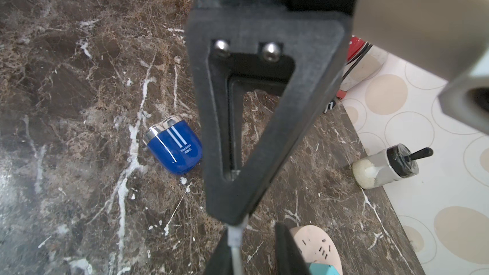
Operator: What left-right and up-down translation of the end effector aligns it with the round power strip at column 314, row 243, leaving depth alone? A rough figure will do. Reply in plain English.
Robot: Roughly 0.08 meters right and 0.18 meters down.
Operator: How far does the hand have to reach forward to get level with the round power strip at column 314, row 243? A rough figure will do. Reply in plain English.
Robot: Roughly 0.12 meters.
